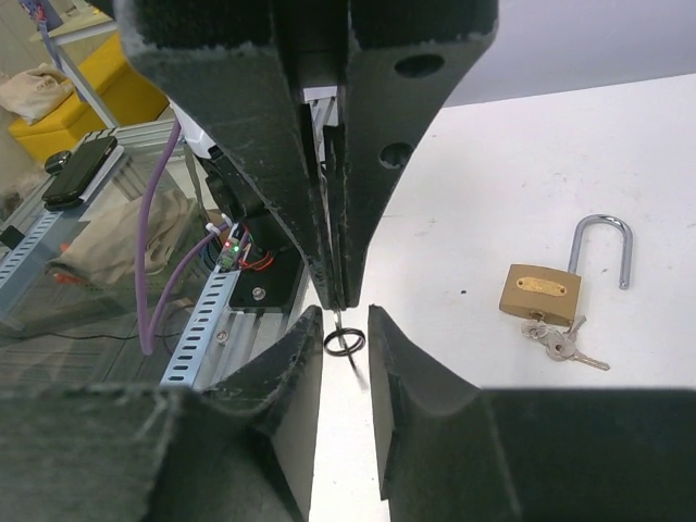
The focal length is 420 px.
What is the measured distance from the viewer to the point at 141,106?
258.0 centimetres

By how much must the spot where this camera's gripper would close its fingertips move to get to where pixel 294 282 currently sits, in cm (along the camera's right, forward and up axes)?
(-5.6, 28.7, -0.1)

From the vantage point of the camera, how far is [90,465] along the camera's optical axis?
31 mm

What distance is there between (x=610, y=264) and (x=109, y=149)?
2.503ft

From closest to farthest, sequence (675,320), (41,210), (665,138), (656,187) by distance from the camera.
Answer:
1. (675,320)
2. (656,187)
3. (665,138)
4. (41,210)

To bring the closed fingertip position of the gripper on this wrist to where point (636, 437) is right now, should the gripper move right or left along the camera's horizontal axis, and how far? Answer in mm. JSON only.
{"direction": "right", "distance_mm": 23}

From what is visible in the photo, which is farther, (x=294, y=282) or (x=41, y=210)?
(x=41, y=210)

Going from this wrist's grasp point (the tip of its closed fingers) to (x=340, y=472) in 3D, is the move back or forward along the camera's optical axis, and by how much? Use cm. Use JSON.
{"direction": "forward", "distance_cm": 15.9}

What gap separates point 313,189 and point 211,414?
0.073 meters

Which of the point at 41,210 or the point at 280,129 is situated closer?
the point at 280,129

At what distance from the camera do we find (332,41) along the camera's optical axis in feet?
0.257

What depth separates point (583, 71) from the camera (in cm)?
59.0

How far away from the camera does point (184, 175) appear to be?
0.855 m

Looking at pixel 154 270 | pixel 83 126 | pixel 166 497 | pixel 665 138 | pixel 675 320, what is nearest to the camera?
pixel 166 497

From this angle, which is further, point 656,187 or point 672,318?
point 656,187

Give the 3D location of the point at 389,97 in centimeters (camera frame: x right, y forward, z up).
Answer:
(0.7, 7.4, 2.9)

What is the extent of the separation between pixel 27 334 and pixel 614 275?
2.603 feet

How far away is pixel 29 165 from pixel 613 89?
2788 mm

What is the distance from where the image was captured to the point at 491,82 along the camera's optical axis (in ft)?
2.047

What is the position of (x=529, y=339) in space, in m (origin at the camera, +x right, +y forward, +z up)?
(0.144, 0.337, -0.061)

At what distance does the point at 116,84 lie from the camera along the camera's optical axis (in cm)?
240.2

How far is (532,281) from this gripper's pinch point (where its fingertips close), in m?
0.253

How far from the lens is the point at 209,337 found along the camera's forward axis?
1.396ft

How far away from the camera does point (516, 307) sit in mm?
345

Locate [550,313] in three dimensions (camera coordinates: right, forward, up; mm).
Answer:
(158, 331, -39)

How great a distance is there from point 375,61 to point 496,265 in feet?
1.166

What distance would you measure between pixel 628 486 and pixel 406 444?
0.115ft
